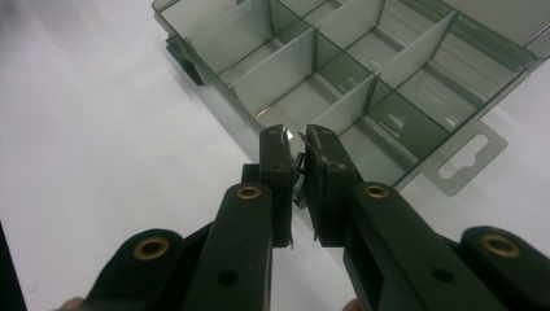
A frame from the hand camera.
Question: Looking at this photo, what's the depth of point (332, 22)? Give it in centimeters. Number only.
Answer: 17.3

Question: Ranking point (497, 214) and point (379, 35) by distance from the camera, which comes out farther?
Answer: point (379, 35)

Question: Determine whether point (251, 236) is positioned farther from the camera than point (481, 200).
Answer: No

Question: At what distance from the camera does point (156, 90) appear? Give it in centimeters. Number only.
Answer: 21.6

